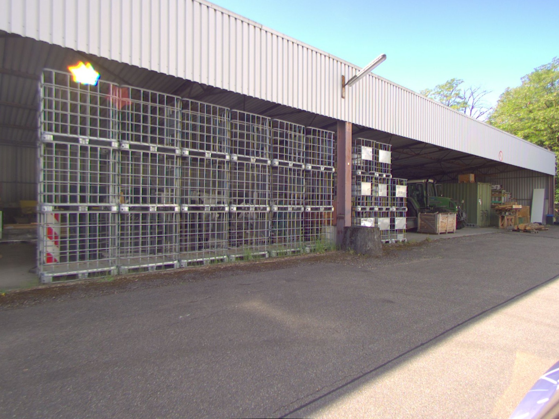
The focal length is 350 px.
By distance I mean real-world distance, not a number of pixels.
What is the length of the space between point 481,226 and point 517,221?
361cm

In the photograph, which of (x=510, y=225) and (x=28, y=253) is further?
(x=510, y=225)

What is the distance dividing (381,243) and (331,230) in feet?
7.85

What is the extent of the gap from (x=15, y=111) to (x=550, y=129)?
4382 cm

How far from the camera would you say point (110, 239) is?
273 inches

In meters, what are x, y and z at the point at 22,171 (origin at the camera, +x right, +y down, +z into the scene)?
(-12.71, -1.80, 16.89)

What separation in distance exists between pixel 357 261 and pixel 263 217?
3202mm

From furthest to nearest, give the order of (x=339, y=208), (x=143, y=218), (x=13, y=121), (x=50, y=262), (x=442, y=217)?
(x=442, y=217), (x=13, y=121), (x=339, y=208), (x=143, y=218), (x=50, y=262)

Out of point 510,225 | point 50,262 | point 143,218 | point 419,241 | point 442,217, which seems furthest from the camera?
point 510,225

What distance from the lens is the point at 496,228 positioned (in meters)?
20.5

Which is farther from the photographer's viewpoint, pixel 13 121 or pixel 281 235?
pixel 13 121

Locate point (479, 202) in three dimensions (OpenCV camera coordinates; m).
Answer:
(12.87, -0.43, 22.61)

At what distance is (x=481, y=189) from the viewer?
22.6 m

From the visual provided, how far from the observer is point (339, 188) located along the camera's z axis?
1105 centimetres

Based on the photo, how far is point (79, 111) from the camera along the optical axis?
593 cm

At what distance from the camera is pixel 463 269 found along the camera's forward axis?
776 centimetres

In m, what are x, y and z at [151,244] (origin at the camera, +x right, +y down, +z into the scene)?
(-3.09, 0.82, 8.31)

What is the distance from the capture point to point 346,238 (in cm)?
1035

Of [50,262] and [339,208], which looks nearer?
[50,262]

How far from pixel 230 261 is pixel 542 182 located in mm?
31105

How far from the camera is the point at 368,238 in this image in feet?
32.5

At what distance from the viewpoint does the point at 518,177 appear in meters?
30.2

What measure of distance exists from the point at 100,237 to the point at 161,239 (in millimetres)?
1333
